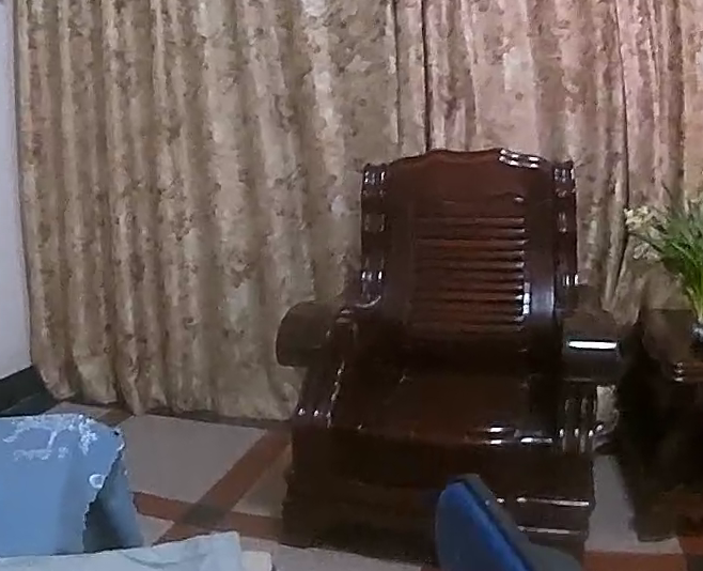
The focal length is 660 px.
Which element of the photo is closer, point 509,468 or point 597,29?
point 509,468

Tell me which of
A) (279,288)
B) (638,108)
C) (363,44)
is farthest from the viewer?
(279,288)

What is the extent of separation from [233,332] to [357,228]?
2.158 ft

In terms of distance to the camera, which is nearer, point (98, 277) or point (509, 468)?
point (509, 468)

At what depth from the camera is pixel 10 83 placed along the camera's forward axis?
2584mm

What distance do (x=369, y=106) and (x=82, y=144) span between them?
122.7 cm

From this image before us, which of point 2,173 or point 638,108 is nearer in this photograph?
point 638,108

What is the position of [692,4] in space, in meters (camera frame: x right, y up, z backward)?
(1.239, 0.924, -1.899)

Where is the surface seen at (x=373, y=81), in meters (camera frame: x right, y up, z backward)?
(0.099, 0.704, -2.233)

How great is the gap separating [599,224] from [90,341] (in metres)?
2.100

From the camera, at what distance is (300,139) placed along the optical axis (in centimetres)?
239.0

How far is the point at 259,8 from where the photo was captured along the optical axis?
2317mm

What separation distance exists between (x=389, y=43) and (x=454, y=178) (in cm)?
52.8

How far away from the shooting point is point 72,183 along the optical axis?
2583 mm

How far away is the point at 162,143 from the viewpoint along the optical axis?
2.475 m

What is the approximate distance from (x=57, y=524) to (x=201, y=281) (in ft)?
5.651

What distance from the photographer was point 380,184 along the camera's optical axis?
2.144 meters

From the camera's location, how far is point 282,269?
248.5 cm

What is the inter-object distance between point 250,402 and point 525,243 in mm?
1259

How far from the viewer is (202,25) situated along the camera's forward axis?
237.5cm

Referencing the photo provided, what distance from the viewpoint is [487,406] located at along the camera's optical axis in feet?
5.659

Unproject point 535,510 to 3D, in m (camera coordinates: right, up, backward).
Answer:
(0.464, -0.520, -1.472)

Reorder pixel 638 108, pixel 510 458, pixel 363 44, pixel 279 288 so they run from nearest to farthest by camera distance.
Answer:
pixel 510 458 < pixel 638 108 < pixel 363 44 < pixel 279 288
